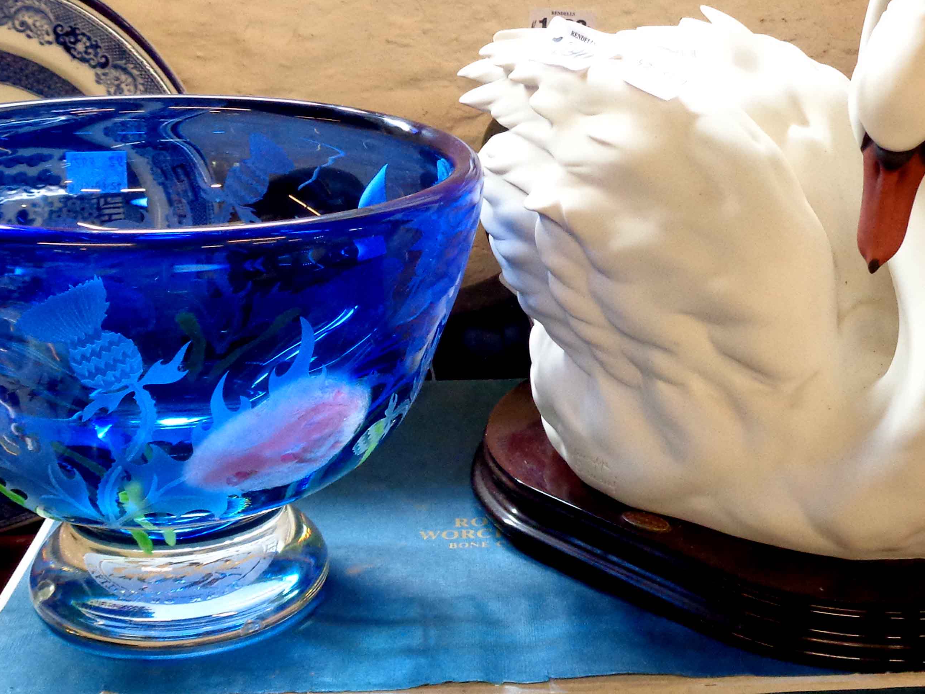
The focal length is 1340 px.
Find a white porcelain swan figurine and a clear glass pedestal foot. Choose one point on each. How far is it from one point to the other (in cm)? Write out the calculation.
White porcelain swan figurine: pixel (769, 271), depth: about 50.8 cm
Clear glass pedestal foot: pixel (180, 585), depth: about 53.4 cm
Offset in the image plane: about 26.2 cm
Depth offset = 53.4 - 50.8 = 2.6 cm
Total distance = sqrt(offset in the image plane^2 + depth offset^2) = sqrt(26.2^2 + 2.6^2) = 26.3 cm
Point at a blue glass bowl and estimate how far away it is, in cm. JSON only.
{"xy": [150, 297], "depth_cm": 43.7}
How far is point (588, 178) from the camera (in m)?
0.526
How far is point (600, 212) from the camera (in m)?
0.522
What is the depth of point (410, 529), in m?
0.621
